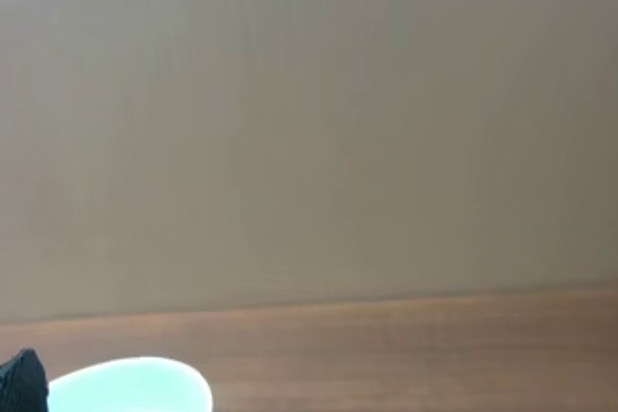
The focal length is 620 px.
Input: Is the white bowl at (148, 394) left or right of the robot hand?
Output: That's left.
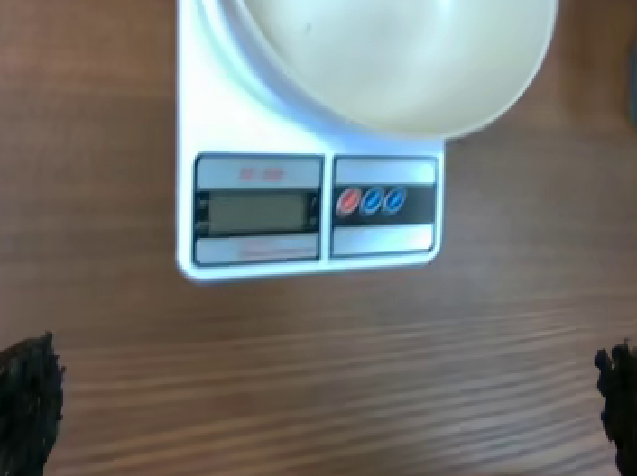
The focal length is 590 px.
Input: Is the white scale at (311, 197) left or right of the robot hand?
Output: That's left.
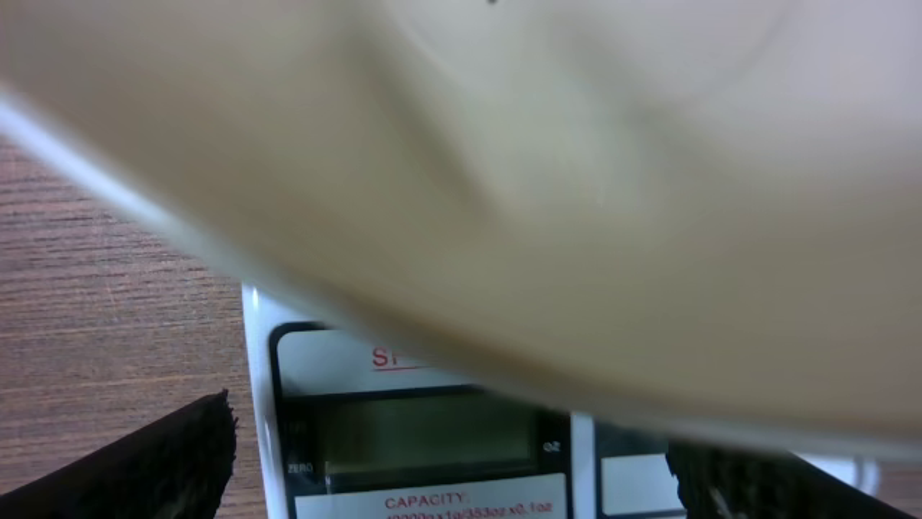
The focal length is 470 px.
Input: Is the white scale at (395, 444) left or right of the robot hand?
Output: That's left.
